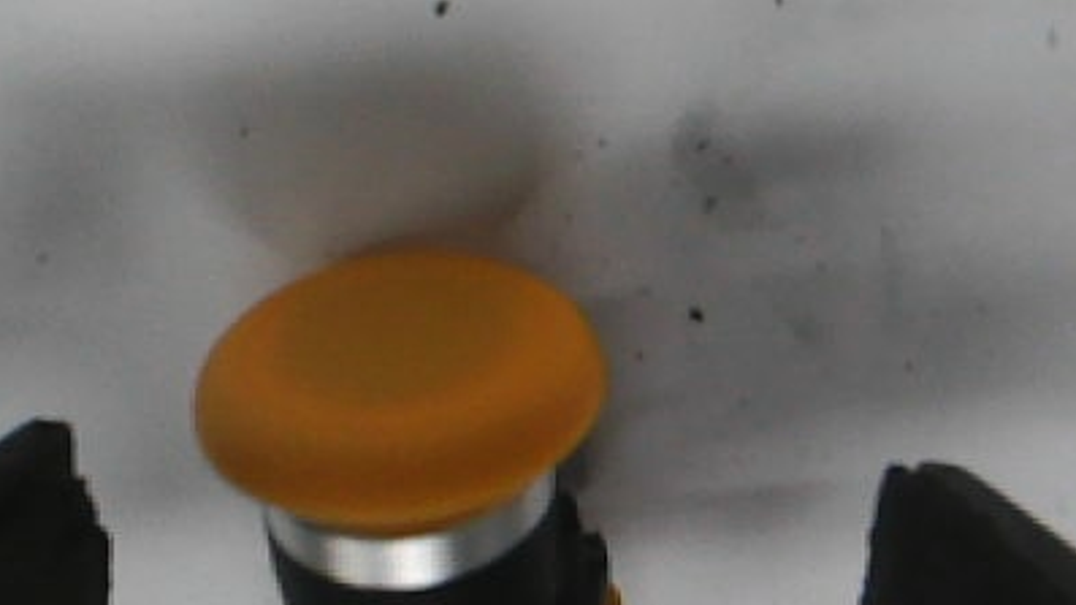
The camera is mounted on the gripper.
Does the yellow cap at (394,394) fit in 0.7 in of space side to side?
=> No.
